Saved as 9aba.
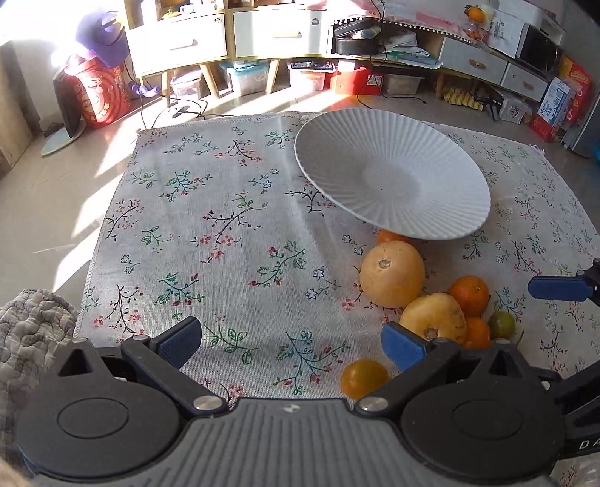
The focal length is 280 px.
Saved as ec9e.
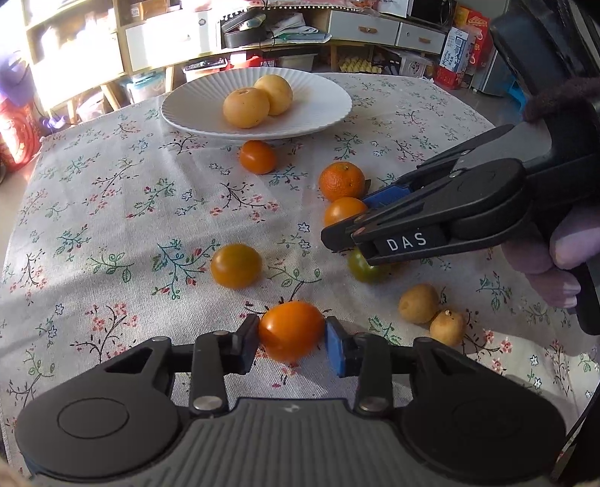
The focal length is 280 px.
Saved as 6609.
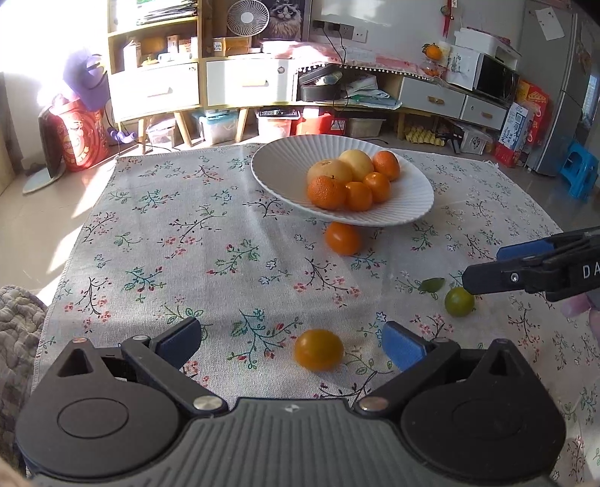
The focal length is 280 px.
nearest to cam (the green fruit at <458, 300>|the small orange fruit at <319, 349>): The small orange fruit.
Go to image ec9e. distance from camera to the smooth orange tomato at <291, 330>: 0.13 meters.
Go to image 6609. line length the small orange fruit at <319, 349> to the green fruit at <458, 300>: 0.13 meters.
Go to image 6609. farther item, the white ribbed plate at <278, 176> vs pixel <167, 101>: Pixel <167, 101>.
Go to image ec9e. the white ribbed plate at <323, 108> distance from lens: 0.29 meters.
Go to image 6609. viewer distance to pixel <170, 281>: 0.21 meters.
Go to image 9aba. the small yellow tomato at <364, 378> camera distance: 0.16 meters.
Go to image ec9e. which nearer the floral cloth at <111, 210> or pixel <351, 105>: The floral cloth at <111, 210>.
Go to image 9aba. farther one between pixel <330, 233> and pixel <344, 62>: Pixel <344, 62>.
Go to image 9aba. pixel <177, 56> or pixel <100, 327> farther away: Pixel <177, 56>.
